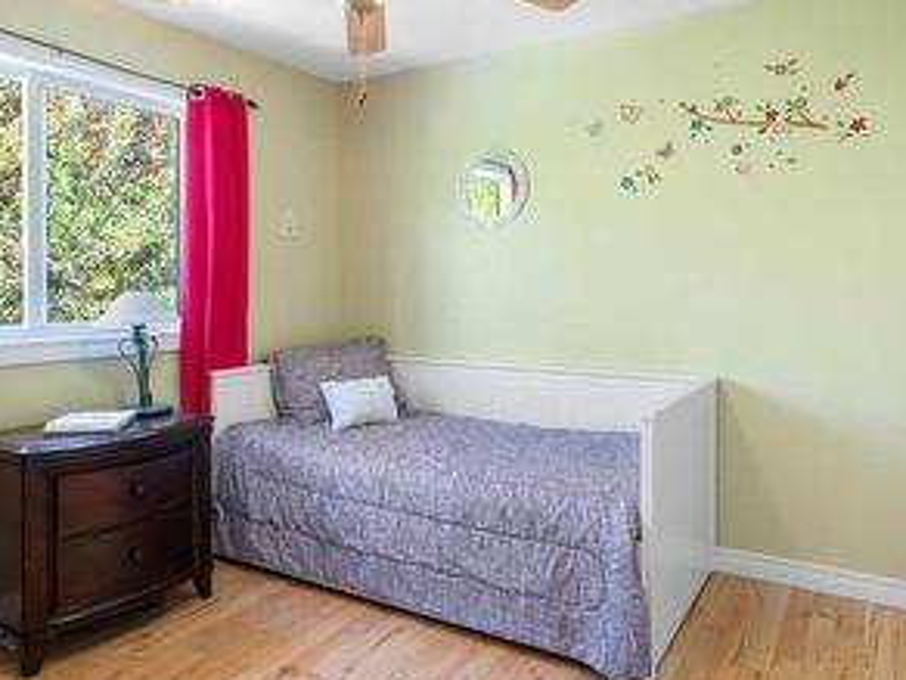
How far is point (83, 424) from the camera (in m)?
2.43
